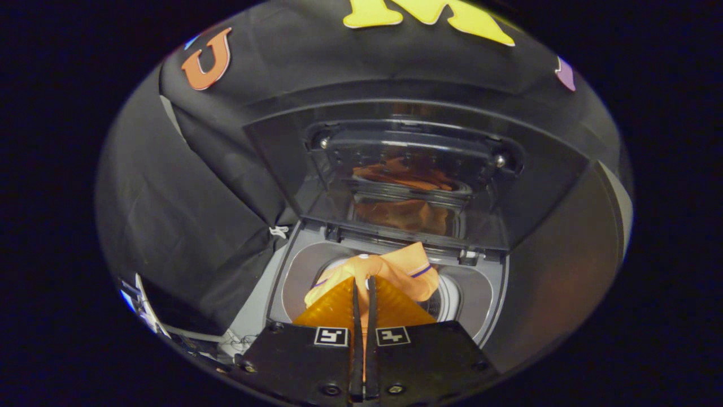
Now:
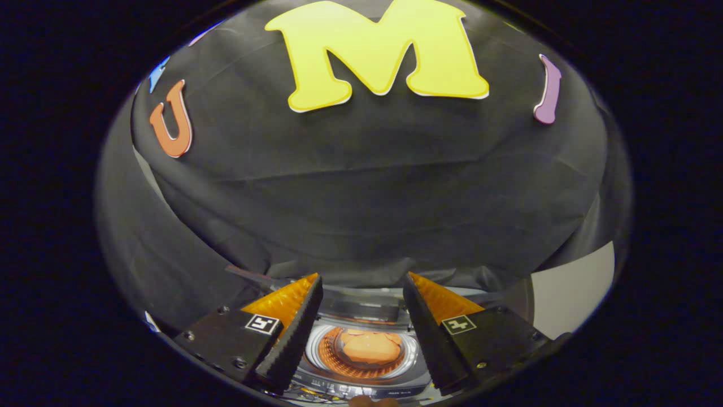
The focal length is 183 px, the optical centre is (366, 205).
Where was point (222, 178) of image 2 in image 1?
[251, 99]
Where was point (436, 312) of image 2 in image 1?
on the gripper
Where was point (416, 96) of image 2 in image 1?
[457, 32]
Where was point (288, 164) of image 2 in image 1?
[330, 74]
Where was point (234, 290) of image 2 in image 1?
[240, 238]
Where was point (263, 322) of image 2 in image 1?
on the gripper
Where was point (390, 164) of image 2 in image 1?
[435, 79]
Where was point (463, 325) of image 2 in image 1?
on the gripper
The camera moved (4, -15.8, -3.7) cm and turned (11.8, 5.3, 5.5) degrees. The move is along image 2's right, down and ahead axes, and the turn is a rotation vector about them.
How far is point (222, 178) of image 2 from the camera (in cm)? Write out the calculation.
Match in image 1: (251, 99)
Lens distortion: too large to triangulate
Depth ≈ 44.2 cm
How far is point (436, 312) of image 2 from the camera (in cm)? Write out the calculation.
Match in image 1: it moves with the camera, so can't triangulate
Depth ≈ 8.3 cm
